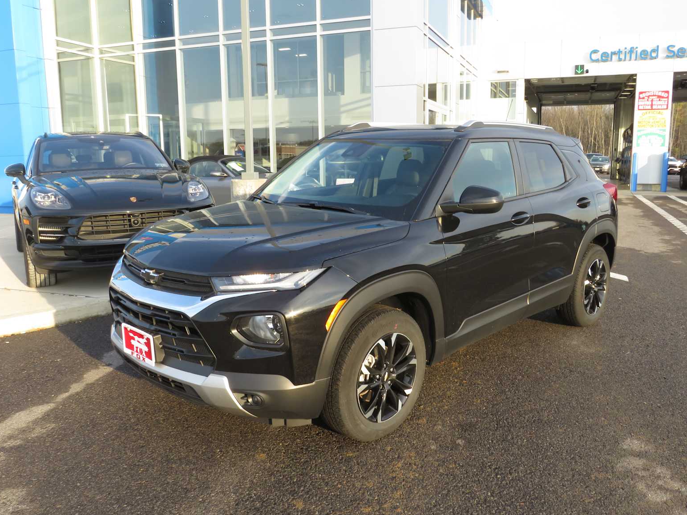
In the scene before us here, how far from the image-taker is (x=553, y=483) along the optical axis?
2.77 meters

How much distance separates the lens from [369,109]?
14.6 m

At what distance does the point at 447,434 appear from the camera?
3.25 metres

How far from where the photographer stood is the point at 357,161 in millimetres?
3987

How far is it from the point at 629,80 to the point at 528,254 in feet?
87.1

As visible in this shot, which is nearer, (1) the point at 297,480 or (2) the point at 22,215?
(1) the point at 297,480

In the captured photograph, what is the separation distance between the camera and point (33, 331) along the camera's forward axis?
16.7 ft

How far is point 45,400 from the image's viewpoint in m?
3.69

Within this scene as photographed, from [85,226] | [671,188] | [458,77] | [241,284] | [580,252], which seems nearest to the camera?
[241,284]

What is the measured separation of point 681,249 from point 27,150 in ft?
45.3

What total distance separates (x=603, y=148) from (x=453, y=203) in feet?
259

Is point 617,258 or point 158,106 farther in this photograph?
point 158,106

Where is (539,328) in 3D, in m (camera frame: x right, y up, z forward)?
(1.69, -0.61, 5.16)

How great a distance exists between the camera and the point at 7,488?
2.75 metres

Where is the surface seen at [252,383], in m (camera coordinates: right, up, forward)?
(-0.41, -0.56, 2.67)

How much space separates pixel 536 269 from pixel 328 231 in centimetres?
181

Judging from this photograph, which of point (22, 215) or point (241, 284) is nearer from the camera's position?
point (241, 284)

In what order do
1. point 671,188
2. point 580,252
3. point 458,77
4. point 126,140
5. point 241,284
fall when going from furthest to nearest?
point 671,188 → point 458,77 → point 126,140 → point 580,252 → point 241,284

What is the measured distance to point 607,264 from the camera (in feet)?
17.2

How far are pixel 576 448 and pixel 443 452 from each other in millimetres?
693

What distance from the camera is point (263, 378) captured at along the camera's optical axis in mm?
2666

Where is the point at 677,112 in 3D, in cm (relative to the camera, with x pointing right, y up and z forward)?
(3730, 1620, 6653)

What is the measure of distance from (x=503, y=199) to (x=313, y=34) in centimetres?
1231
